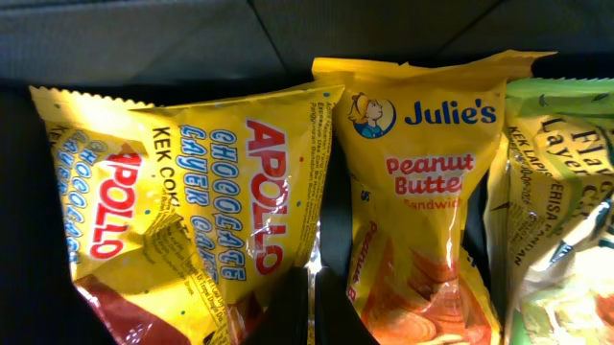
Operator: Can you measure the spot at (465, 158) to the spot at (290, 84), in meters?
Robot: My estimate is 0.051 meters.
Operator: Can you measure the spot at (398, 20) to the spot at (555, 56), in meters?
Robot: My estimate is 0.047 meters.
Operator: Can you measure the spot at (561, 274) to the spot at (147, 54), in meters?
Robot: My estimate is 0.117 meters.
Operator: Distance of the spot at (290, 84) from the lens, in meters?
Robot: It's 0.089 meters away.
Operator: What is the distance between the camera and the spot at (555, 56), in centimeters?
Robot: The camera is 7.8 centimeters from the spot at (555, 56).
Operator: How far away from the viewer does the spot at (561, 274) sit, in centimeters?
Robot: 8.1 centimeters from the camera.
